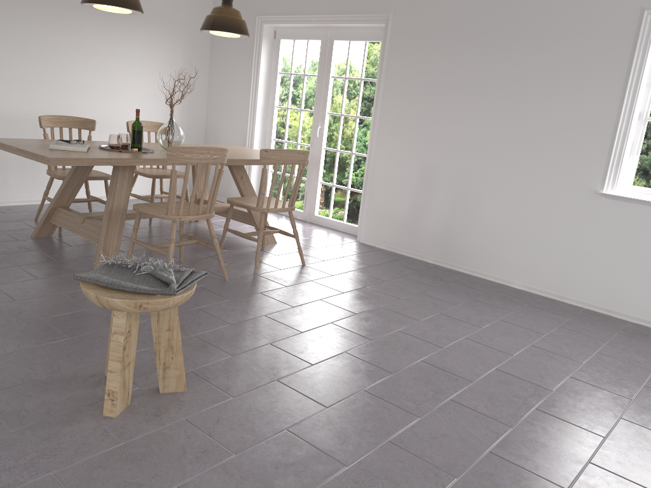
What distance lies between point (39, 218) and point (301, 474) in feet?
13.1

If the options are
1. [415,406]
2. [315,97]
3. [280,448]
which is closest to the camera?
[280,448]

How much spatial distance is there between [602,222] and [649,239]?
0.32 meters

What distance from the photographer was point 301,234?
5.47 m

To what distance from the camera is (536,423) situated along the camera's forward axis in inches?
96.1

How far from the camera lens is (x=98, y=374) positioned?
2.42 m

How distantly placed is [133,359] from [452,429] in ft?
4.30

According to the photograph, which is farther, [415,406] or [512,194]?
[512,194]

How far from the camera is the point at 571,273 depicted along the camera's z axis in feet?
13.8

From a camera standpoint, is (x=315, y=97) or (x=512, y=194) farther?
(x=315, y=97)

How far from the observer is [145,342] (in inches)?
109

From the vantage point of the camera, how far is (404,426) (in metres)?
2.30

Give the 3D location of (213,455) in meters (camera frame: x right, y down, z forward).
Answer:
(-0.39, 0.74, 1.97)

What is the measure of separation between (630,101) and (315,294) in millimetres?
2531

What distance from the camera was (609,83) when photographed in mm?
3913

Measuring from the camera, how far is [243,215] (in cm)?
500

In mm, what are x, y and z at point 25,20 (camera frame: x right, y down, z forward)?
(-2661, -1990, 5005)

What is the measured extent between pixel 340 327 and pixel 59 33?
160 inches

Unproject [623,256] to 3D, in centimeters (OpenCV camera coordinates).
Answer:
(210, 9, 397)

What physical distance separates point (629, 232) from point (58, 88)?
16.6ft

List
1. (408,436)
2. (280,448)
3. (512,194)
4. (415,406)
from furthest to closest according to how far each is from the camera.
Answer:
1. (512,194)
2. (415,406)
3. (408,436)
4. (280,448)

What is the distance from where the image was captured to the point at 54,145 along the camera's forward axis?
12.2 feet

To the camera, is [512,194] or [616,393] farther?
[512,194]
